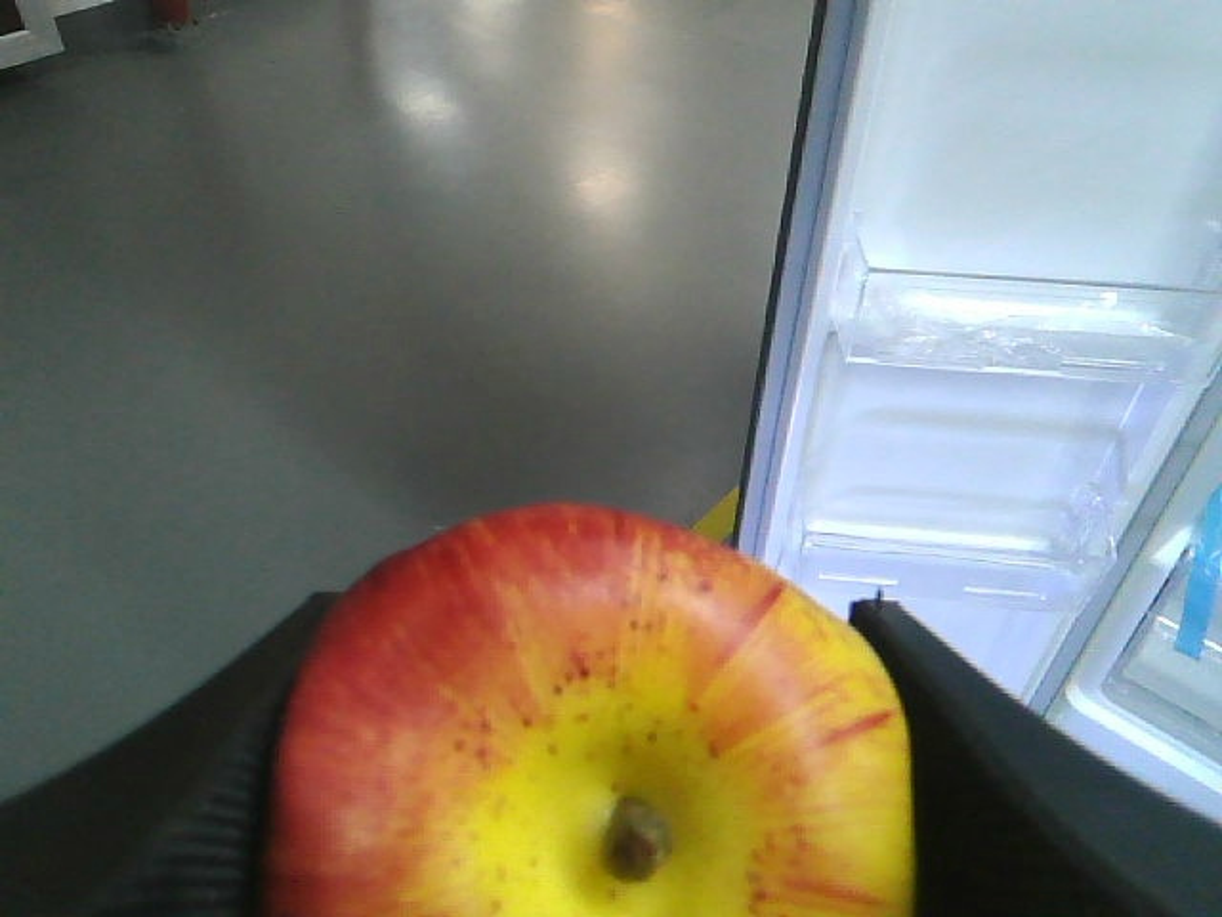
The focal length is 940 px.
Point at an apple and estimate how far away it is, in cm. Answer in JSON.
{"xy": [566, 711], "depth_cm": 9.0}
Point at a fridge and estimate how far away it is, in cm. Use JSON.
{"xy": [986, 447], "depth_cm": 86.1}
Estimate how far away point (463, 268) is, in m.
2.121
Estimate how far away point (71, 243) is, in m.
2.168
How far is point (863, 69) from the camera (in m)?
0.622
